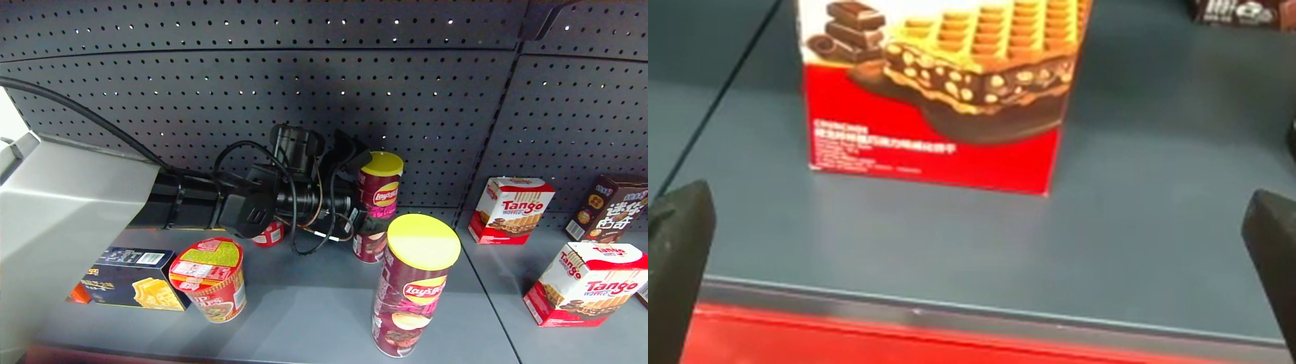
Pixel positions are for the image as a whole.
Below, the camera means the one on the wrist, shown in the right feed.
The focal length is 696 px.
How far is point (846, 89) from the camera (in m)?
0.252
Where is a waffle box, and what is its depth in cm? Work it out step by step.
Pixel: (949, 5)
Endpoints: (799, 21), (1087, 21)
Size in pixels = 1087 − 799 = 288 px
Actual size ≈ 9.6 cm
Distance = focal length × actual size / size in pixels = 696 × 9.6 / 288 = 23.2 cm
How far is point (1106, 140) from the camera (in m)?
0.304
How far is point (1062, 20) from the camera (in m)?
0.226
